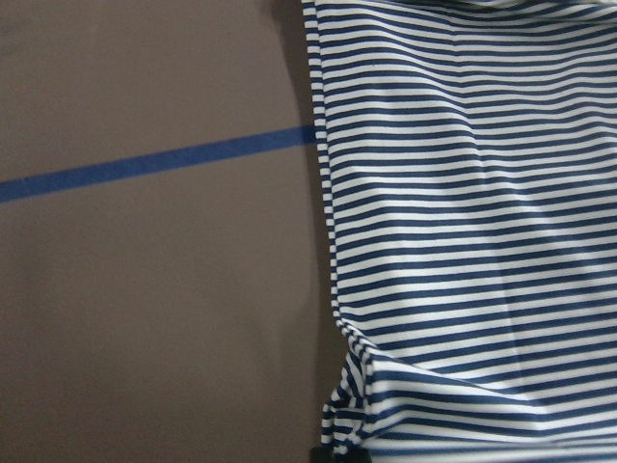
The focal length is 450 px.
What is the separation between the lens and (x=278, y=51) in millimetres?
237

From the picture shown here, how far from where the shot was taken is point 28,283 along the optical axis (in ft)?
0.65

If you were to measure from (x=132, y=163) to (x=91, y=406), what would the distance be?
0.359ft

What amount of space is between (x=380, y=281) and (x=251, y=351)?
64 mm

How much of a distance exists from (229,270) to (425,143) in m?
0.11

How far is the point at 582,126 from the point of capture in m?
0.23

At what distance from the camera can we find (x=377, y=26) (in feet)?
0.76

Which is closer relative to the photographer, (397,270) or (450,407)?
(450,407)

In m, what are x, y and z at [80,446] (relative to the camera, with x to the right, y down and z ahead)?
(-0.092, 0.085, 0.180)

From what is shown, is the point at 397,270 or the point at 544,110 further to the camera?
the point at 544,110

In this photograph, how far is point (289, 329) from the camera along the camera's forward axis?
19.6 cm

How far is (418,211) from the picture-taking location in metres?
0.21

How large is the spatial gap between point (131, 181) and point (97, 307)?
60mm

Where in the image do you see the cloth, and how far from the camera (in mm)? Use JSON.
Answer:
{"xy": [463, 242], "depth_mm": 212}

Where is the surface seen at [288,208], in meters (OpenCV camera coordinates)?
(-0.010, -0.012, 0.212)

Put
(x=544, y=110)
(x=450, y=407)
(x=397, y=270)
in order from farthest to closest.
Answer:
1. (x=544, y=110)
2. (x=397, y=270)
3. (x=450, y=407)

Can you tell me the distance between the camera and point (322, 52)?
0.23 meters

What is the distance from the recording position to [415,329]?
0.19 meters
